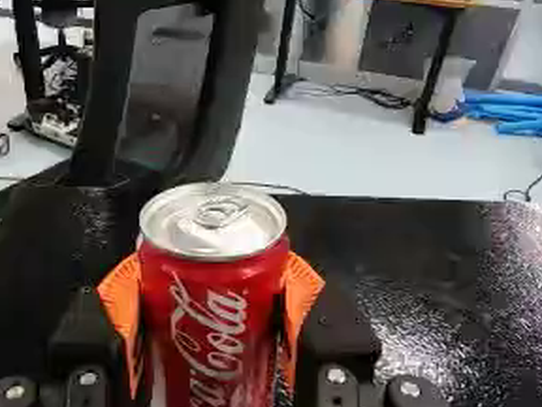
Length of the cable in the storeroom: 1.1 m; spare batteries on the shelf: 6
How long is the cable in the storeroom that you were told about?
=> The cable in the storeroom is 1.1 m long.
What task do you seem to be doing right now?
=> I seem to be gripping a drink can, either to pick it up or to put it down.
From where this photo was taken, how far away is the red soda can at (213, 345) in centimeters? Answer in a sentence.
=> That's 16.9 centimetres.
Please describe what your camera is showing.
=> A red Coca-Cola can sits between the orange fingers of a gripper, with glossy black surfaces around it and a pale floor, dark table legs and some blue items in the background.
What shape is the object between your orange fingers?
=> It is a cylinder with a round, flat top.
Give me the range from the camera to the spot at (12, 104). In centimeters, please. Tell me briefly.
=> 229.5 centimetres from the camera.
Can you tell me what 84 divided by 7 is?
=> 84 divided by 7 is 12.
